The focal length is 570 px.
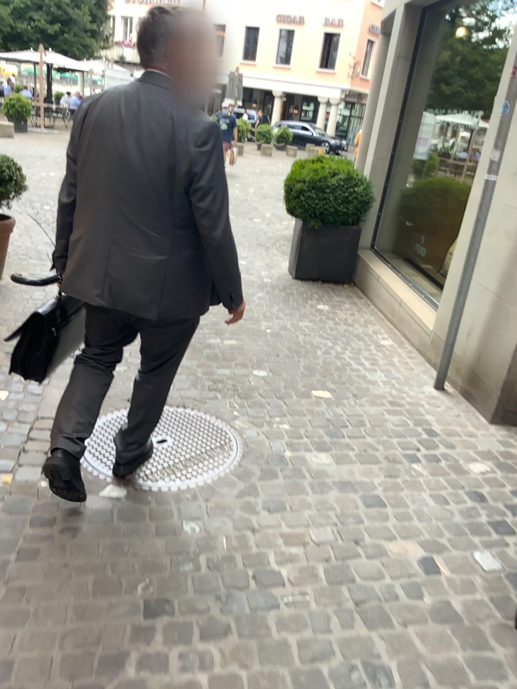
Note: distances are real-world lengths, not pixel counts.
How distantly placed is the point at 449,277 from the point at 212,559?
2280mm

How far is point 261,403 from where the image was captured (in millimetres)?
3008

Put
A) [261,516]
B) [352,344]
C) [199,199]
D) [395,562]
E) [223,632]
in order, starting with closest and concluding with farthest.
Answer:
[223,632]
[199,199]
[395,562]
[261,516]
[352,344]

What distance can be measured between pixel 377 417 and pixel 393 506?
2.63ft

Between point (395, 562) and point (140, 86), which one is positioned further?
point (395, 562)

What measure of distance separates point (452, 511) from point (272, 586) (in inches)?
33.9

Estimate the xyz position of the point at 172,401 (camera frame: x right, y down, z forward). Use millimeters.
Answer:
(-442, 332, 2957)

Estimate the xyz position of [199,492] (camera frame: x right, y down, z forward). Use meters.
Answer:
(-0.22, 0.60, 2.20)

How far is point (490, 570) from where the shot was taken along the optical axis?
1935 millimetres

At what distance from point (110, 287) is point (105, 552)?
845 mm

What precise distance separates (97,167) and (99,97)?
0.66ft

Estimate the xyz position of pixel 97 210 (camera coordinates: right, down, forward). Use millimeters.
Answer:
(-480, -380, 1706)

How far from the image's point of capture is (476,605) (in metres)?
1.77

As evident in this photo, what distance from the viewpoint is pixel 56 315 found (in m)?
2.03

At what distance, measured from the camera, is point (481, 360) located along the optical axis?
126 inches

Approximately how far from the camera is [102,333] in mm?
2002

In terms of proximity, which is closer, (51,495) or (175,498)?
(51,495)

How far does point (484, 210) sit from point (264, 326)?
1706mm

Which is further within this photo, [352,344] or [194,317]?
[352,344]

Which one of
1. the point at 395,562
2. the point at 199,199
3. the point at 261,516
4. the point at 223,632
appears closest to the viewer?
the point at 223,632

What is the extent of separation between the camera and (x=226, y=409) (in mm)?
2916

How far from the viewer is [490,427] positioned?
116 inches

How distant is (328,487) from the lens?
2.32 m
